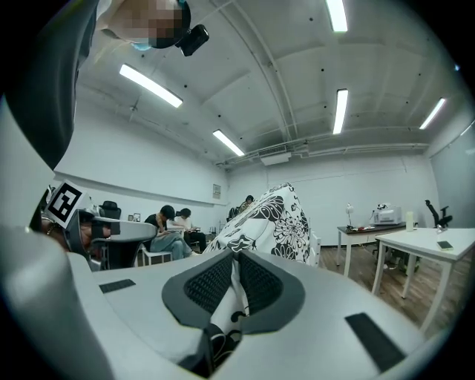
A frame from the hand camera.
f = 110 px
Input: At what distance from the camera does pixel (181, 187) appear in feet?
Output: Roughly 10.0 ft from the viewpoint.
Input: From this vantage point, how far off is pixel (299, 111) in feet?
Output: About 7.8 ft from the camera.
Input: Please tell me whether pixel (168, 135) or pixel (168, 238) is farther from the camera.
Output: Pixel (168, 135), I'd say.
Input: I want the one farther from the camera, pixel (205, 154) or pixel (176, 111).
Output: pixel (205, 154)
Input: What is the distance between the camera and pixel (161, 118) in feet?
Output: Estimated at 7.2 ft.
